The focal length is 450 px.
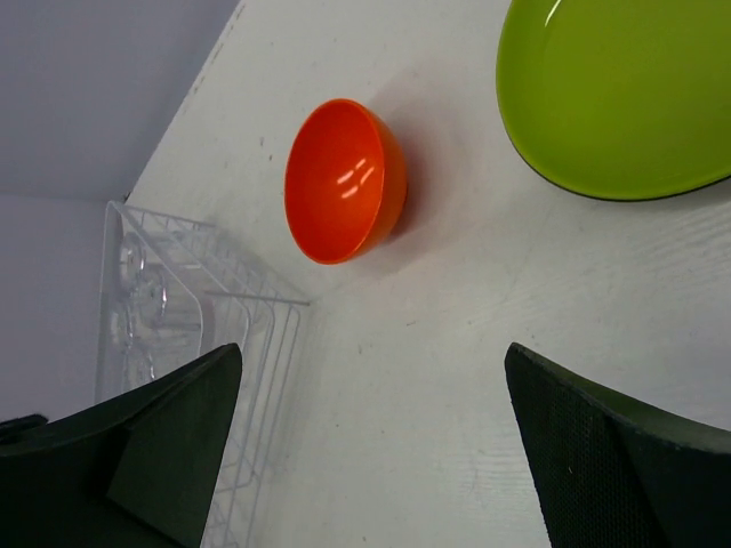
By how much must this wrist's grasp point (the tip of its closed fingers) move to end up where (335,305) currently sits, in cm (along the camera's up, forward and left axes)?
(-0.3, 24.8, 3.3)

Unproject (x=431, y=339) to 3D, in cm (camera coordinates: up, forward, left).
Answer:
(-4.1, 31.7, -4.0)

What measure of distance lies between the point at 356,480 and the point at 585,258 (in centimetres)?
26.4

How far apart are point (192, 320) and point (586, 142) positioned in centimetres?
37.6

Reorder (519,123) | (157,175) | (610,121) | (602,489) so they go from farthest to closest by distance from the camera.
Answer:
(157,175) → (519,123) → (610,121) → (602,489)

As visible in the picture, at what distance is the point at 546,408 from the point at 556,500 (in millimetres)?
22

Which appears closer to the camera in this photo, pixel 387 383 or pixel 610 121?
pixel 610 121

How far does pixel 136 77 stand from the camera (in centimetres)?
62.8

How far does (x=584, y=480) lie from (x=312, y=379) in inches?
13.76

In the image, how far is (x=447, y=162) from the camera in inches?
11.93

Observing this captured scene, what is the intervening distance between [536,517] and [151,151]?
825mm

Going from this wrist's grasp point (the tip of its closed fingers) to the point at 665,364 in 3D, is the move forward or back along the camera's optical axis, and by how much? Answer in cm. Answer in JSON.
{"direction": "forward", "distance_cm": 6.2}

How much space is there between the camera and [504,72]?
241 millimetres

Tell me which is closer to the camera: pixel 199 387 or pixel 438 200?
pixel 199 387

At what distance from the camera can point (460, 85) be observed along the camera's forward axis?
11.53 inches

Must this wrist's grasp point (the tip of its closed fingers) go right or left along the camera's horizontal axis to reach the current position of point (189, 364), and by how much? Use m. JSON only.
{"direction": "left", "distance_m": 0.047}

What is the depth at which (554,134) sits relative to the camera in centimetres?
23.1

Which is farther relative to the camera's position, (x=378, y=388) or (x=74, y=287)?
(x=74, y=287)

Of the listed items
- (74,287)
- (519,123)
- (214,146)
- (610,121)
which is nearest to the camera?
(610,121)

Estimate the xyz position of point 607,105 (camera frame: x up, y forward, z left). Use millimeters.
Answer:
(86, 218, -114)

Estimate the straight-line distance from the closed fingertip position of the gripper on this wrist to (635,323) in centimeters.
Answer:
14.9

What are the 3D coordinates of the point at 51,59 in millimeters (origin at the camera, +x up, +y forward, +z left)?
(284, 569, 414)

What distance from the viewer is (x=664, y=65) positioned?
200 millimetres

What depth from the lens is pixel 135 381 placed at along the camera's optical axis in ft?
1.531

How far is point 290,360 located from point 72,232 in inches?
27.04

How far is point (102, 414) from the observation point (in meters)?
0.084

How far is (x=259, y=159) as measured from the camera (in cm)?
48.9
